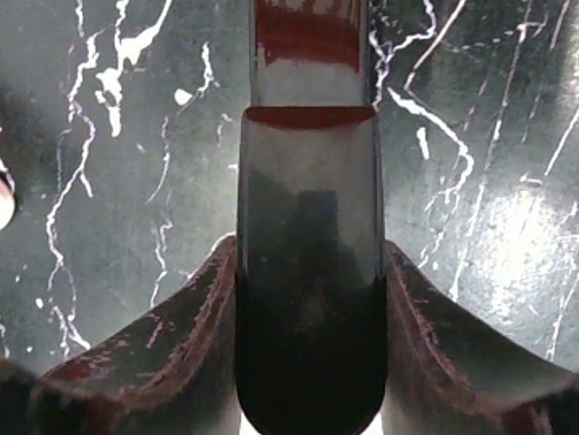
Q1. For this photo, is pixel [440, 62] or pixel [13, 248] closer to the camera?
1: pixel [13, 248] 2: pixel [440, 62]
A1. 2: pixel [440, 62]

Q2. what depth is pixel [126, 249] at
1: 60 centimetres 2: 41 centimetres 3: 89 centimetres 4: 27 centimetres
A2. 4: 27 centimetres

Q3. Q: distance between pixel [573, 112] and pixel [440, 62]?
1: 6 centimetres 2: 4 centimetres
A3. 2: 4 centimetres

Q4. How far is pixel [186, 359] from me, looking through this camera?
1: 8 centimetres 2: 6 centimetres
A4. 1: 8 centimetres

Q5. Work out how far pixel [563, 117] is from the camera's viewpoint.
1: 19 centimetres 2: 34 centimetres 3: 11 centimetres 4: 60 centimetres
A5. 1: 19 centimetres

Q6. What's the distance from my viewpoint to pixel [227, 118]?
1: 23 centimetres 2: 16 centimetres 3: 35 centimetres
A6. 1: 23 centimetres

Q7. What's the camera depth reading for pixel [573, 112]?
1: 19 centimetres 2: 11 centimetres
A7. 1: 19 centimetres

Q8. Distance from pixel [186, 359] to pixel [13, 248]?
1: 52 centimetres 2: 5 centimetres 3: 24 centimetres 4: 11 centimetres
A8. 3: 24 centimetres

